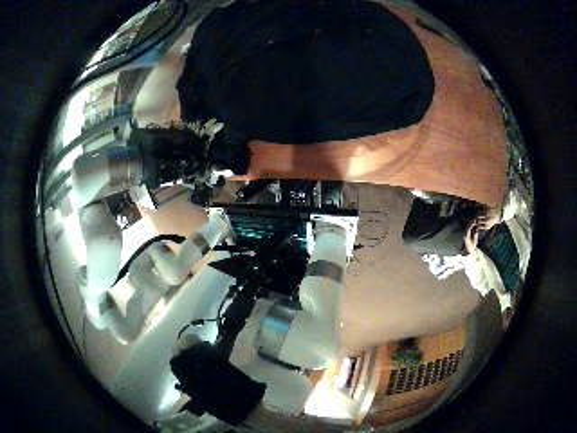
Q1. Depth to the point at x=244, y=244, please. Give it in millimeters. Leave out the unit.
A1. 588

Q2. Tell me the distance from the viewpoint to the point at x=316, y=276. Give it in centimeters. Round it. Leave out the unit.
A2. 25

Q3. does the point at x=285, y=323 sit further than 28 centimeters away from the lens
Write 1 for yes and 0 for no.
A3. 0

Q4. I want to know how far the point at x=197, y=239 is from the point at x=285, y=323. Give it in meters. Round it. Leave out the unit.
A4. 0.42

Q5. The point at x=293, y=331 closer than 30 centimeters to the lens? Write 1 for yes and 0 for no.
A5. 1

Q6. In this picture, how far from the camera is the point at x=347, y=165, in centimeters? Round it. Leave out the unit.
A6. 23

